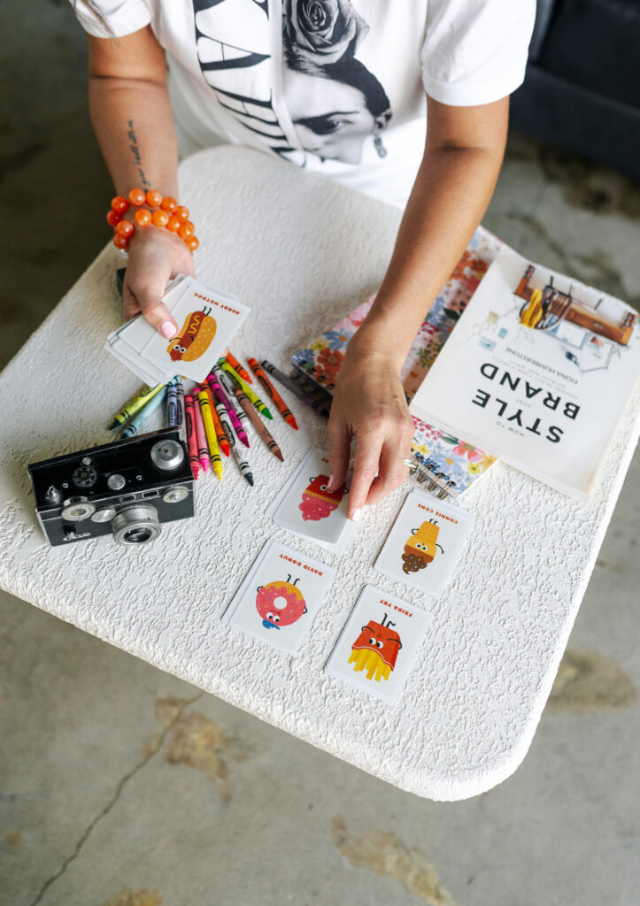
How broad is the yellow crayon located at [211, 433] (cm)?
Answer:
0.7 cm
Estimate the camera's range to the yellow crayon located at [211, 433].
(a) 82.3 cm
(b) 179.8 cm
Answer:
(a) 82.3 cm
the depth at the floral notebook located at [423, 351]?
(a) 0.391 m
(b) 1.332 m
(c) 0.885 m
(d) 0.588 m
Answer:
(c) 0.885 m
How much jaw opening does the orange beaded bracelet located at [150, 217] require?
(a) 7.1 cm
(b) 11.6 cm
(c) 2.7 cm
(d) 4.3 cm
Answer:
(a) 7.1 cm
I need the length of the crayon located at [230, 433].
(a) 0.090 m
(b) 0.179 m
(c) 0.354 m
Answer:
(a) 0.090 m
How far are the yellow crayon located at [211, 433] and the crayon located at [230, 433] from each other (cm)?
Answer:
1.7 cm
